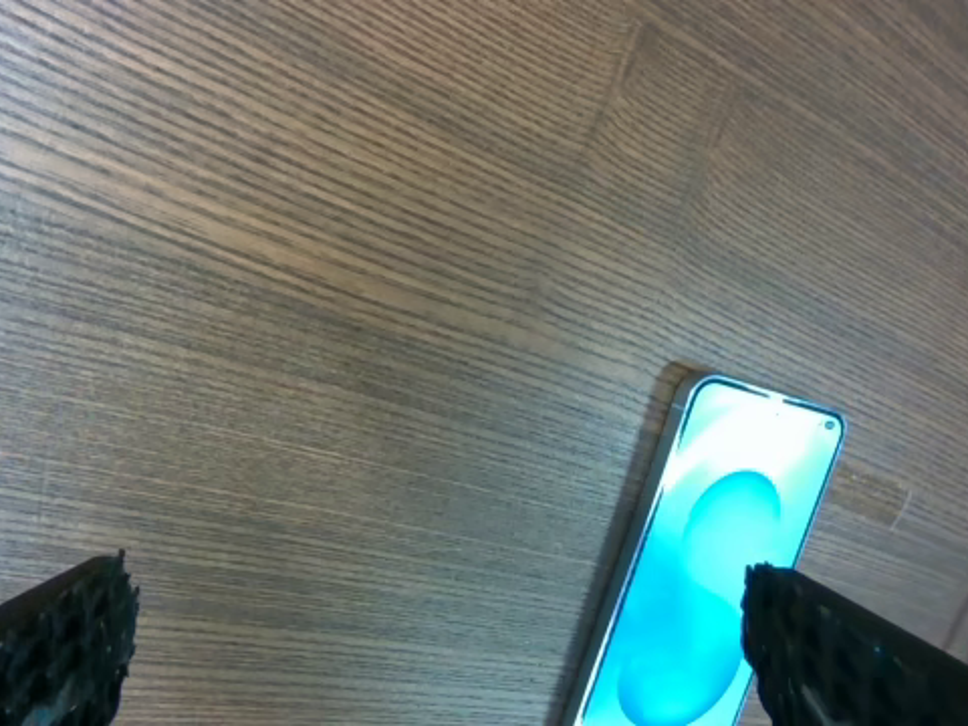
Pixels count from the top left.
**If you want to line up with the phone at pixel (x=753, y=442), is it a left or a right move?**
Right

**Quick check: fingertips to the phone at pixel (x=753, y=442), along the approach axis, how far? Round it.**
4 in

